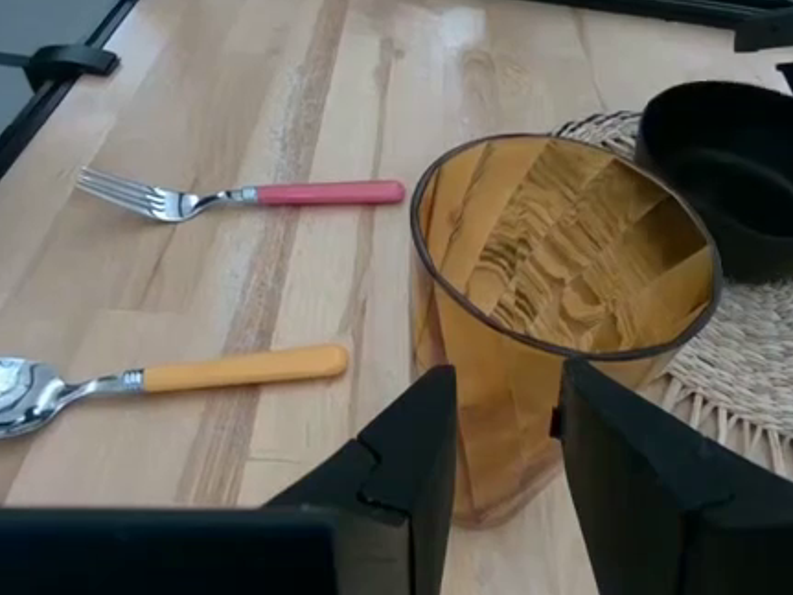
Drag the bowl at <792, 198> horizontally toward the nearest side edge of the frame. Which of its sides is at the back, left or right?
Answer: Left
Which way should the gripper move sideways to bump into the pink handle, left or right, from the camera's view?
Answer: Left
